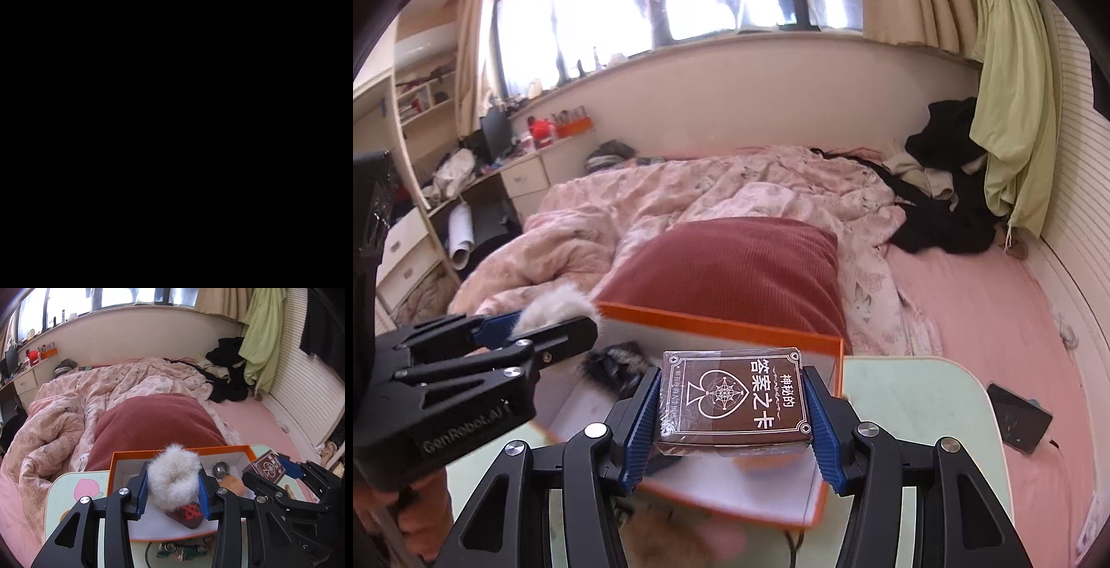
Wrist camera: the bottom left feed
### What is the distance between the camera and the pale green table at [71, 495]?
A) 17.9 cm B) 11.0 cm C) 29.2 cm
A)

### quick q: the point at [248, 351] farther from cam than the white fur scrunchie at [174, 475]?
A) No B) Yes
B)

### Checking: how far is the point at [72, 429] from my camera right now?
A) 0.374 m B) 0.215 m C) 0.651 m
A)

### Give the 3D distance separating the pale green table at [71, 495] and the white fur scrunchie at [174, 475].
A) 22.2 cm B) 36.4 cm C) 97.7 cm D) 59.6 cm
A)

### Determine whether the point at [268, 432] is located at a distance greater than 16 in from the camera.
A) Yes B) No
A)

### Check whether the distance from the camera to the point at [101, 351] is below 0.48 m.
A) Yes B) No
B)

